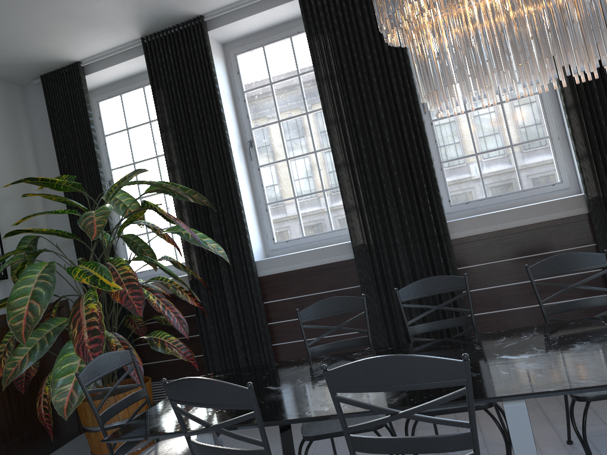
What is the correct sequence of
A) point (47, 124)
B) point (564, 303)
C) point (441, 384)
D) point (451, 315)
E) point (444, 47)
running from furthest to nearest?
point (47, 124) → point (451, 315) → point (564, 303) → point (444, 47) → point (441, 384)

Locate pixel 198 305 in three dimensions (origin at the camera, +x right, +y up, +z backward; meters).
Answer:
(-0.82, -0.78, -4.11)

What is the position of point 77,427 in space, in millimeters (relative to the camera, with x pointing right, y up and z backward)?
(-2035, -1995, -4740)

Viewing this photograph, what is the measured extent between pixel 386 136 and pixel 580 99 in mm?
1310

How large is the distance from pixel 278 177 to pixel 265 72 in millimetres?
947

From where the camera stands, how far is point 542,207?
12.0 feet

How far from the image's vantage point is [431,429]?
3230 mm

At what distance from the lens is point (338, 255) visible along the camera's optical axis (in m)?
4.11

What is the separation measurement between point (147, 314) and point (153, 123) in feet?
5.90

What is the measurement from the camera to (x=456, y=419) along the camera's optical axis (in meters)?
3.32

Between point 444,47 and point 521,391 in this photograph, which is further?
point 444,47

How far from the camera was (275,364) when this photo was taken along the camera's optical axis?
9.01 ft

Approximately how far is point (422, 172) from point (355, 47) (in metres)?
1.09

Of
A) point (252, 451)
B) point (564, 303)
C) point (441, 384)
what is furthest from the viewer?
point (564, 303)

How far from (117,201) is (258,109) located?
4.83ft

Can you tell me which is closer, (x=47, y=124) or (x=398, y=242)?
(x=398, y=242)

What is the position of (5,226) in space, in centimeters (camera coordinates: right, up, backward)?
(-254, -17, -447)

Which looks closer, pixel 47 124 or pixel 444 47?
pixel 444 47

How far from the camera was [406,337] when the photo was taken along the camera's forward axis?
12.8 feet

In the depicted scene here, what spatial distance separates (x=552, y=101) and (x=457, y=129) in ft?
2.31

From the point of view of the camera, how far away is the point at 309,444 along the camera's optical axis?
251cm

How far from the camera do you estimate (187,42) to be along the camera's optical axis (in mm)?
4418

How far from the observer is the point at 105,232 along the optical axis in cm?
414
